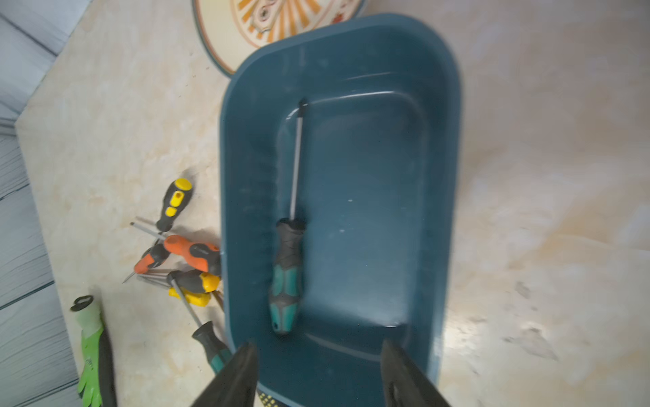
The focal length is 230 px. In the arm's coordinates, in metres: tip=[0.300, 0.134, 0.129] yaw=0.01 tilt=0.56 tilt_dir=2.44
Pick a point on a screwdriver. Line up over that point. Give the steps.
Screwdriver: pixel (286, 278)
Where the gripper would land: (378, 264)
Error right in the image: about -0.076 m
Error up in the image: about -0.015 m
Image right, in the arm's axes = (cos(yaw), sin(yaw)) = (cos(0.01), sin(0.01)) = (1.000, 0.010)
Image up, in the arm's axes = (-sin(yaw), cos(yaw)) = (-0.010, 1.000)
Move = error right * image right + error up * image up = -0.076 * (1.000, 0.010) + (-0.015) * (-0.010, 1.000) = (-0.076, -0.016) m
Target = tip + move = (0.300, 0.134) + (-0.076, -0.016) = (0.224, 0.118) m
Length of the move = sqrt((-0.076)^2 + (-0.016)^2) = 0.078 m
Lined up already (within 0.02 m)? 0.078 >= 0.02, so no
